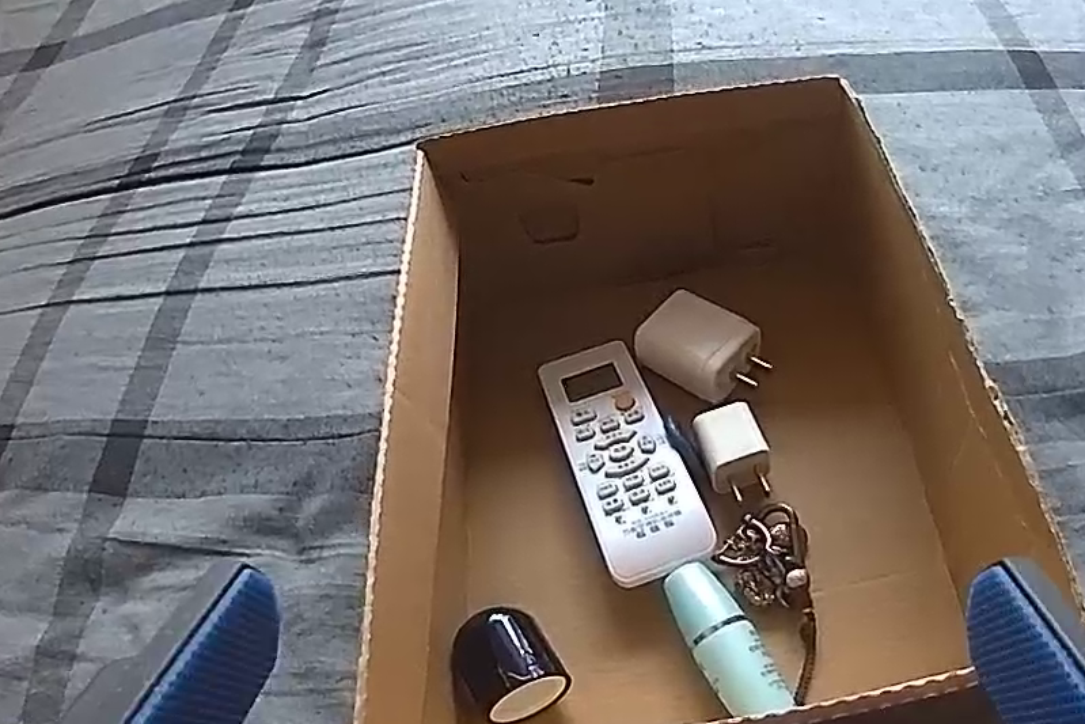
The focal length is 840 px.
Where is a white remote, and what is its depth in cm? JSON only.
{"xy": [625, 462], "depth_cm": 36.9}
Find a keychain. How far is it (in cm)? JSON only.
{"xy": [767, 550], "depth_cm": 34.1}
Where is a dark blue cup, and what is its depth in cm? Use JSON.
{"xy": [509, 662], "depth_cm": 30.1}
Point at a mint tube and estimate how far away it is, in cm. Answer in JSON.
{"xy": [729, 639], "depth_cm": 30.6}
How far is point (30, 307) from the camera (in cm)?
52.0
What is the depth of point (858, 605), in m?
0.331
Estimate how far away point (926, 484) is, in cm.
35.8
